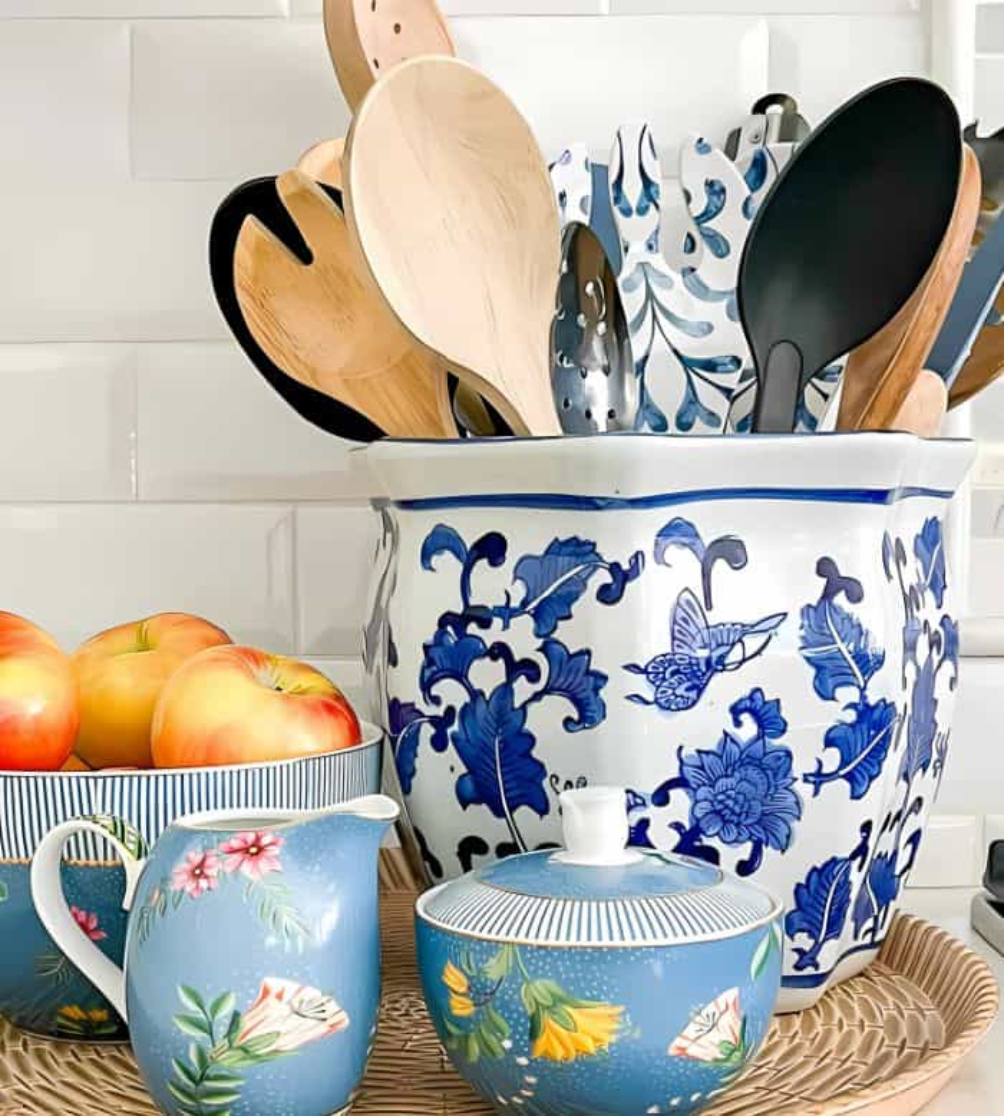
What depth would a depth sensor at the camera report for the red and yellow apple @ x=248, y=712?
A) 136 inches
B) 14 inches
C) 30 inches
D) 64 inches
C
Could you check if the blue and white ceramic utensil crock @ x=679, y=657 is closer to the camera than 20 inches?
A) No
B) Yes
A
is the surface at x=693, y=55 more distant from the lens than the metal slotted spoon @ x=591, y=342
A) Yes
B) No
A
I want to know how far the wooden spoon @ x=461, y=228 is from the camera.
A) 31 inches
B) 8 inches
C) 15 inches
A
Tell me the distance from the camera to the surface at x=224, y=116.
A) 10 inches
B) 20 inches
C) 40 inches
C
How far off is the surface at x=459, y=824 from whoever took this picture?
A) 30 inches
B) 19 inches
A
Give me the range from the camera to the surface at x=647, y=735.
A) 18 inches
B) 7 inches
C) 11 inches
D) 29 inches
D
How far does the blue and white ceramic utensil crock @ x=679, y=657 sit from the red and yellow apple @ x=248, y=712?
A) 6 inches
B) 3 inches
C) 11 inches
A
